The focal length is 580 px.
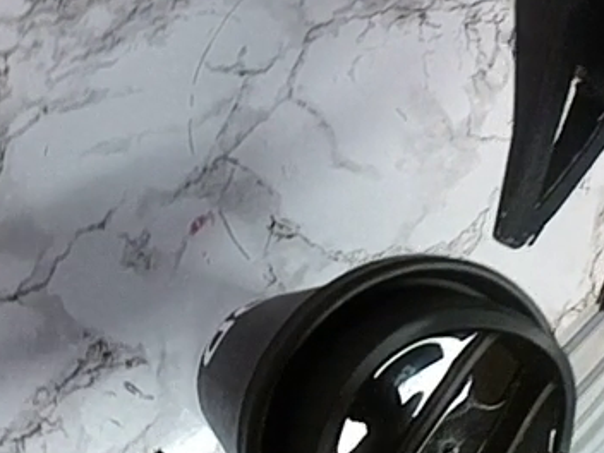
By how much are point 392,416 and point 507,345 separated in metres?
0.03

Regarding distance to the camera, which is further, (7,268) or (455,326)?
(7,268)

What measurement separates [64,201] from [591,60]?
18.8 cm

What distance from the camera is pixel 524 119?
0.491 feet

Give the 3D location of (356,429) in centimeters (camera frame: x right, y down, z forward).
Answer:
(1.1, 4.3, 11.7)

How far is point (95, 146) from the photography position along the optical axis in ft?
0.70

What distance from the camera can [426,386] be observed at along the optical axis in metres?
0.12

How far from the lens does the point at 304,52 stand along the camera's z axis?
25.5 cm

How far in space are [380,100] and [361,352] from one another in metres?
0.18

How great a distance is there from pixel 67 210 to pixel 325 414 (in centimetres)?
14.2

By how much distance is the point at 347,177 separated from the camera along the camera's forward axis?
25.8 centimetres

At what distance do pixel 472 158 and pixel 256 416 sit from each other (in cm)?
21.2

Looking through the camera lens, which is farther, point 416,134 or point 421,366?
point 416,134

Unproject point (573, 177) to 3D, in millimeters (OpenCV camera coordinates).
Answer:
(85, -15, 168)

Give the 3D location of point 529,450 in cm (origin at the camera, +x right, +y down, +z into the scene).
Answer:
(5.3, 5.4, 12.4)

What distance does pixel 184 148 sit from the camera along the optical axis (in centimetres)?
22.9

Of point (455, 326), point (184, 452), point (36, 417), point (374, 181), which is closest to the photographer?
point (455, 326)

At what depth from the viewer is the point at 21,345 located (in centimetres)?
19.7

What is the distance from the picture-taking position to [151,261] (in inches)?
8.67

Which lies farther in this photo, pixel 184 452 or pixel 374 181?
pixel 374 181

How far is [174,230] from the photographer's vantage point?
0.737 ft

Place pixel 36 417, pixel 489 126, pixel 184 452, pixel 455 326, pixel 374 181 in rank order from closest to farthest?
pixel 455 326 < pixel 36 417 < pixel 184 452 < pixel 374 181 < pixel 489 126
